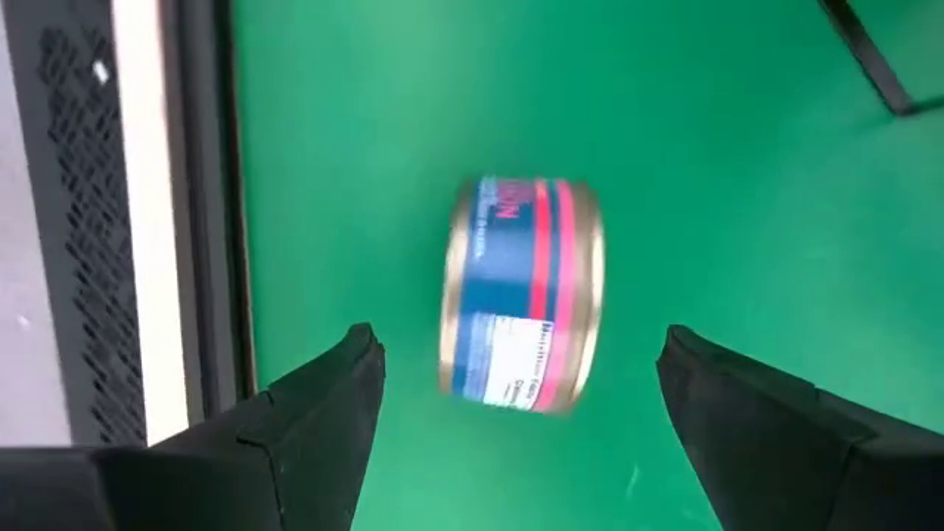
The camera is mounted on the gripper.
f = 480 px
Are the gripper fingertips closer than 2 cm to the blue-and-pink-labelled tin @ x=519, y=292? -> Nope.
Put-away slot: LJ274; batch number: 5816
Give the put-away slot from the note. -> LJ274
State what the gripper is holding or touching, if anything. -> The gripper isn't holding anything; its fingers are open.
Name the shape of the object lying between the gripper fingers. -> A short cylinder
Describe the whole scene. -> A small tin with a blue and pink label lies on its side on a green surface, between two dark gripper fingers. Along the left side is a dark object with a textured panel and a pale strip. A thin black bar with a bend in it shows in the upper right corner.
